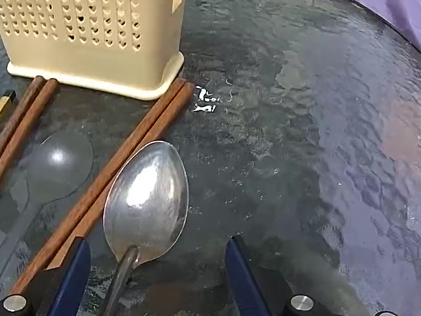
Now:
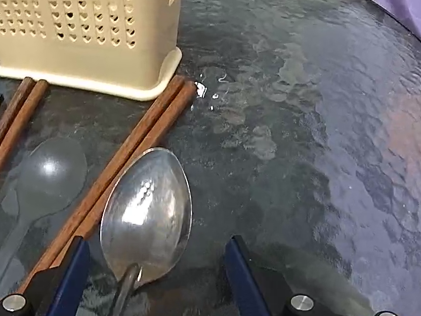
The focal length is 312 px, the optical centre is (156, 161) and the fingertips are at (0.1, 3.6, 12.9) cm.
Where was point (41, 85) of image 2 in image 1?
[52, 84]
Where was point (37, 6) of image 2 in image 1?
[50, 10]
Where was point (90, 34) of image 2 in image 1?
[99, 36]
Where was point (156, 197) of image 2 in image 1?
[156, 185]
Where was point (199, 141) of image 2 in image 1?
[197, 137]
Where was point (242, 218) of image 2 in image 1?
[235, 208]
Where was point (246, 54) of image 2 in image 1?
[245, 60]
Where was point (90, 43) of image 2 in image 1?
[98, 46]
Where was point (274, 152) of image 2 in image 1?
[267, 150]
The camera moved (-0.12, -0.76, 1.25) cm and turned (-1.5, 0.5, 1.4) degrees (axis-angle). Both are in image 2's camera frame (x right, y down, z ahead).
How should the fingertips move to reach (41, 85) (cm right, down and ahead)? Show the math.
Match in image 1: (52, 84)
Lens distortion: too large to triangulate
Depth by eye: about 18.9 cm
Right of the camera: about -7.4 cm
Down from the camera: about -4.9 cm
From the fingertips = (right, down, depth) - fingertips = (-7.4, -4.9, 18.9) - (0.1, 3.6, 12.9) = (-7.5, -8.5, 6.0) cm
Between the fingers? no
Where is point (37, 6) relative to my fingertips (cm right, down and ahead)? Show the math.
Match in image 1: (50, 10)
Lens distortion: too large to triangulate
Depth by eye: about 15.2 cm
Right of the camera: about -6.7 cm
Down from the camera: about -8.8 cm
From the fingertips = (right, down, depth) - fingertips = (-6.7, -8.8, 15.2) - (0.1, 3.6, 12.9) = (-6.8, -12.4, 2.3) cm
Between the fingers? no
